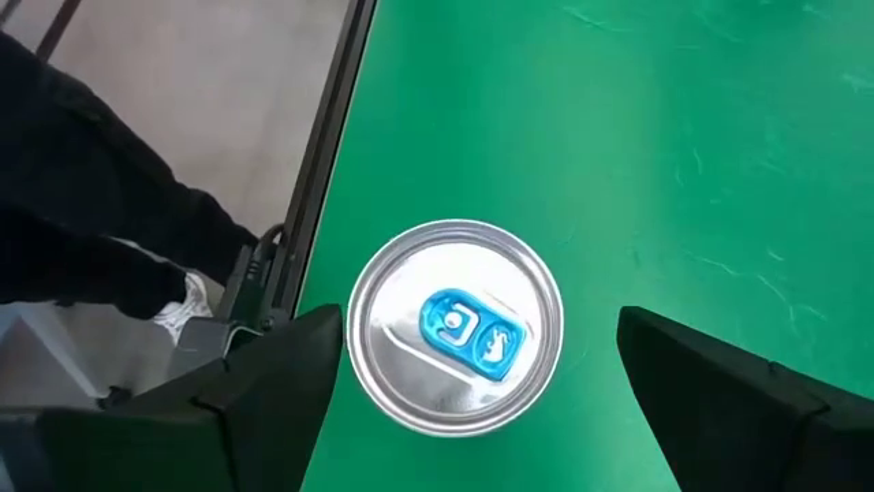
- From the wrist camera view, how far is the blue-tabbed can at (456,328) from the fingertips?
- 1.1 centimetres.
